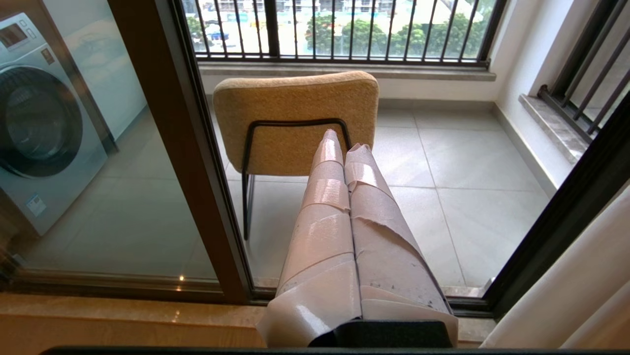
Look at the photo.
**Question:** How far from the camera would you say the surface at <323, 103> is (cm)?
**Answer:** 106.1 cm

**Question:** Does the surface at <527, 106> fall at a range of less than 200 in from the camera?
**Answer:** yes

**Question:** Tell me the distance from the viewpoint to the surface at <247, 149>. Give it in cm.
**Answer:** 122.4 cm

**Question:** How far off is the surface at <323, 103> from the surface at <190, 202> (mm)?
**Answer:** 521 mm

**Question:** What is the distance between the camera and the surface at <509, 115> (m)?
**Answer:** 2.060 m

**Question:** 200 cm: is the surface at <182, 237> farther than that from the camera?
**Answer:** no

